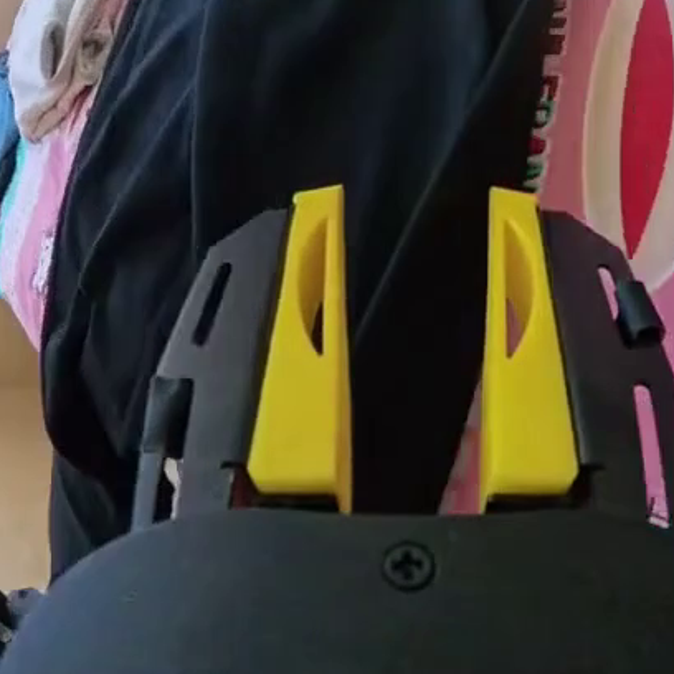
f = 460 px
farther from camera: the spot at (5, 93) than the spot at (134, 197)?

yes

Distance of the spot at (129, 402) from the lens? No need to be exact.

roughly 447 millimeters

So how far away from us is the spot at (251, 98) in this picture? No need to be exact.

roughly 319 millimeters

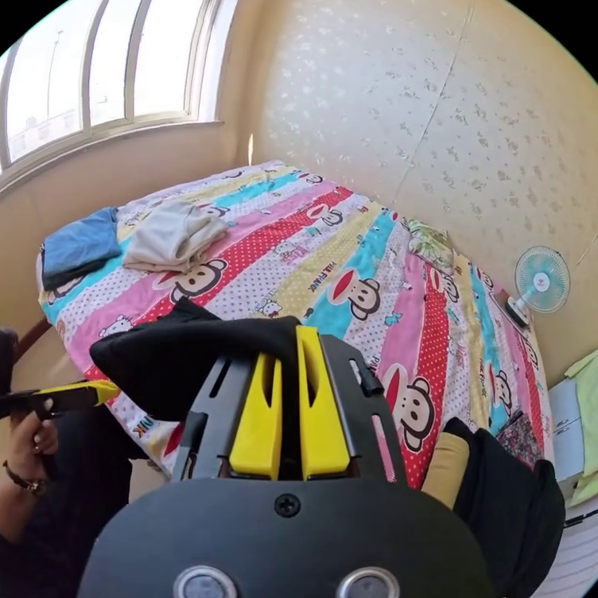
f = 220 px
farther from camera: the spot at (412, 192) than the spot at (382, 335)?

yes

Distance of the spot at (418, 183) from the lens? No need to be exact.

roughly 1299 millimeters

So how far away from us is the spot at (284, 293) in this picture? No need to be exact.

roughly 664 millimeters

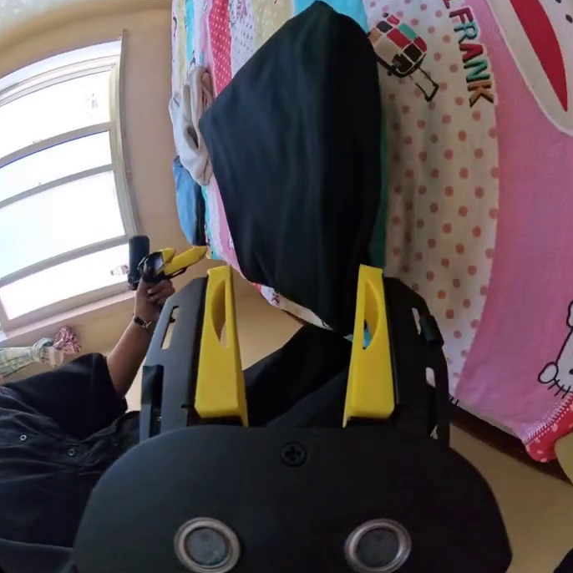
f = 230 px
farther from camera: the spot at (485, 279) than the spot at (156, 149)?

no

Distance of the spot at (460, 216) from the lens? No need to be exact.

roughly 148 millimeters

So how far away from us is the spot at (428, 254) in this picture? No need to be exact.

roughly 183 millimeters

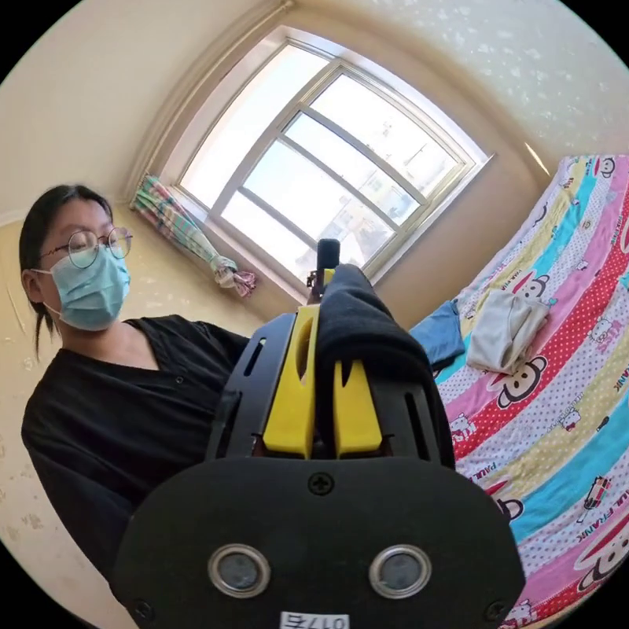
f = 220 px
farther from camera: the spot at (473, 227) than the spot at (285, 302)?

no

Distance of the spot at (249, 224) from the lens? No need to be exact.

roughly 1861 millimeters

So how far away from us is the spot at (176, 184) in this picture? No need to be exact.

roughly 1832 millimeters

